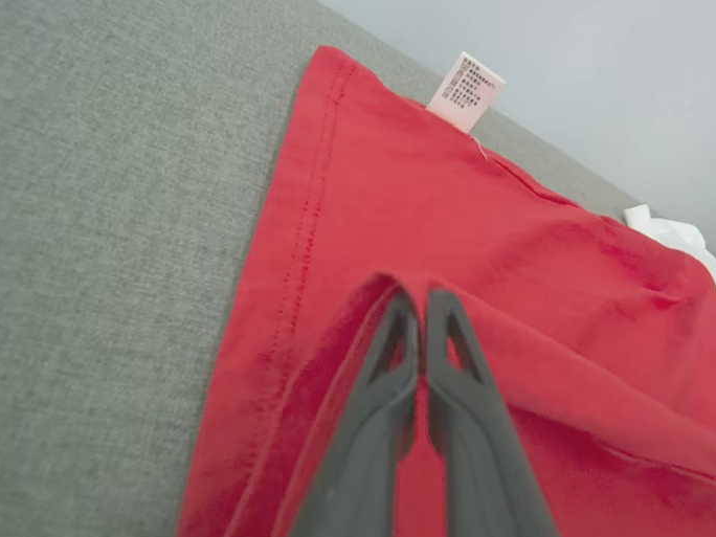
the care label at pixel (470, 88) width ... 2 cm.
